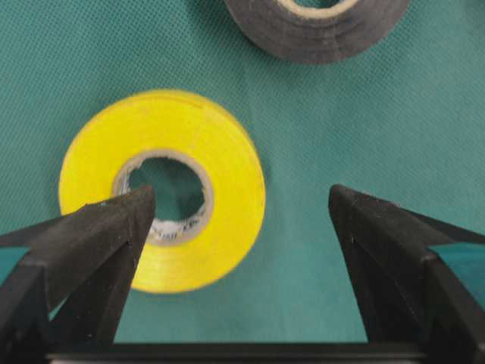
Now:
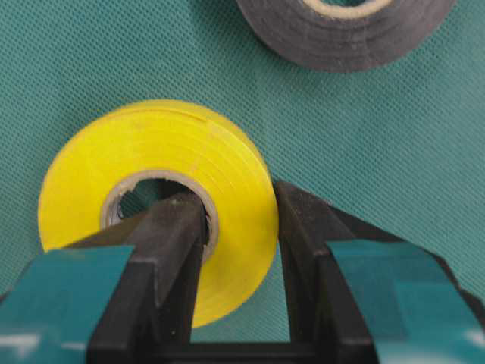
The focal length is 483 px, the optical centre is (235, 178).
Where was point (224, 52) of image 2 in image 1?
[217, 48]
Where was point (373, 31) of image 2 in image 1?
[341, 28]
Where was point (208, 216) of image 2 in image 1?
[203, 188]
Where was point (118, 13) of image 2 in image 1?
[126, 15]
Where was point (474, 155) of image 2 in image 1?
[434, 136]
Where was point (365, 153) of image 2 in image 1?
[340, 135]
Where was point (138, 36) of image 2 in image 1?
[143, 35]
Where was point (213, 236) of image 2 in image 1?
[209, 207]
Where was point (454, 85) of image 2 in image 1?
[415, 75]
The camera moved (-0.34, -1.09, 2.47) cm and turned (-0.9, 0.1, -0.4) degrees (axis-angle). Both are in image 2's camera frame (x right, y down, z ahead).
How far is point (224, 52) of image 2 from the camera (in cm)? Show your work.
In image 1: (217, 48)
Lens distortion: small
With the camera's turn undone = (217, 48) rotated by (0.9, -0.1, 0.4) degrees = (217, 40)
Parallax in y = 40 - 52 = -12 px
Pixels from centre = 40 - 178 = -138 px
Depth = (focal length · move down - pixels from centre · move ahead) / parallax = (483 · (-1.09) - (-138) · 2.47) / (-12) = (-526.47 - (-340.86)) / (-12) = -185.61 / (-12) = 15.5 cm
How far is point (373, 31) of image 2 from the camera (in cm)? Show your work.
In image 1: (341, 28)
Lens distortion: small
With the camera's turn undone = (341, 28) rotated by (0.9, -0.1, 0.4) degrees = (342, 20)
Parallax in x = 342 - 373 = -31 px
Pixels from centre = 342 - 235 = 107 px
Depth = (focal length · move right - pixels from centre · move ahead) / parallax = (483 · (-0.34) - 107 · 2.47) / (-31) = (-164.22 - 264.29) / (-31) = -428.51 / (-31) = 13.8 cm
